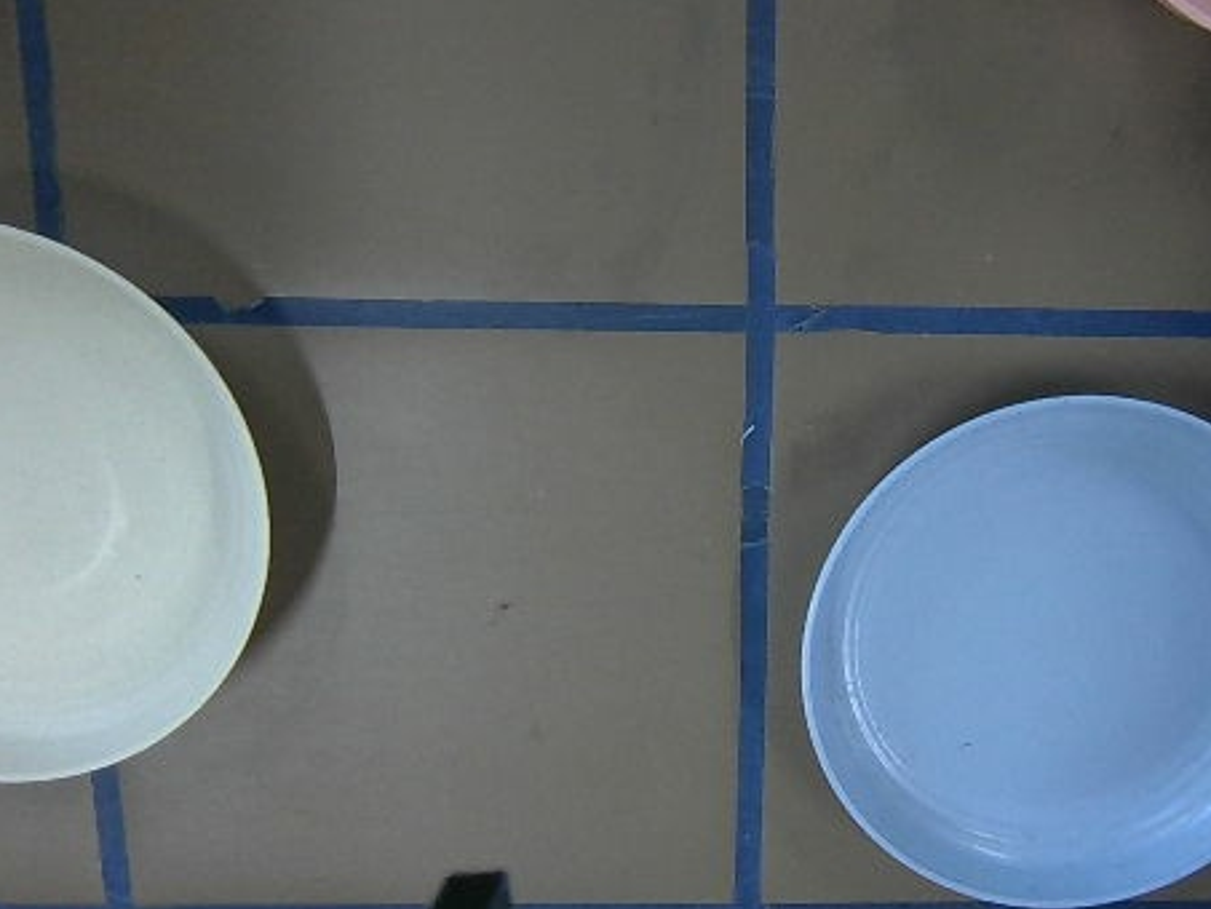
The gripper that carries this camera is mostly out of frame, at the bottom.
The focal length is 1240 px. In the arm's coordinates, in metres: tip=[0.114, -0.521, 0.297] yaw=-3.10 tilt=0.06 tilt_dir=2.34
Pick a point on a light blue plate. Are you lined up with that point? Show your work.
Light blue plate: pixel (1073, 651)
Going straight down, the gripper lands at: (791, 474)
Gap right in the image ≈ 0.107 m
Gap up in the image ≈ -0.073 m
Image right, in the arm's axes = (cos(yaw), sin(yaw)) = (cos(-3.10), sin(-3.10)) = (-0.999, -0.042)
Image up, in the arm's axes = (-sin(yaw), cos(yaw)) = (0.042, -0.999)
Move = gap right · image right + gap up · image up = 0.107 · (-0.999, -0.042) + (-0.073) · (0.042, -0.999) = (-0.110, 0.068) m
Goal = tip + move = (0.114, -0.521) + (-0.110, 0.068) = (0.004, -0.453) m
Distance to move = √((-0.110)² + 0.068²) = 0.129 m
Lined up (within 0.02 m)? 0.129 ≥ 0.02, so no
